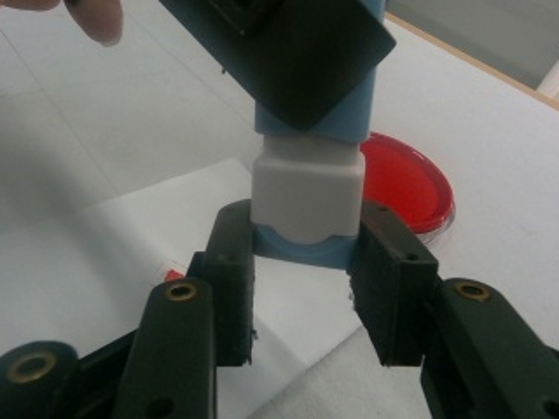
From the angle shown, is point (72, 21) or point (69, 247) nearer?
point (69, 247)

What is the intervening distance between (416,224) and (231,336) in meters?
0.130

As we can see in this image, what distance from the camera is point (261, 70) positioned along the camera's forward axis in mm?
76

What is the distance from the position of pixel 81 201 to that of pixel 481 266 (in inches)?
7.45

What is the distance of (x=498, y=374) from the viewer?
0.051 m

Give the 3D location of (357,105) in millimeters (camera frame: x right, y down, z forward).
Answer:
(17, -23, 84)

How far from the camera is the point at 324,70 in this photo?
2.98 inches

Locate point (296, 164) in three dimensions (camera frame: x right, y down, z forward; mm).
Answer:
(3, -9, 76)

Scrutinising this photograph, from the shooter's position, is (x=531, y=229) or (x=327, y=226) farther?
(x=531, y=229)

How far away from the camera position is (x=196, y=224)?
165 millimetres

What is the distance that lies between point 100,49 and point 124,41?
0.023 meters

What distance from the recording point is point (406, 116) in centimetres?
28.4

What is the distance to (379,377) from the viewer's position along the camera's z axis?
0.137 m

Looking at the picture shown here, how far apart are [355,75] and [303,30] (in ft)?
0.045

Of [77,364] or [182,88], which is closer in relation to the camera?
[77,364]

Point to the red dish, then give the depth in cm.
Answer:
(406,185), 19.9 cm

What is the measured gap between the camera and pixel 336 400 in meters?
0.127

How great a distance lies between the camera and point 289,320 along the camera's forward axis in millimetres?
142
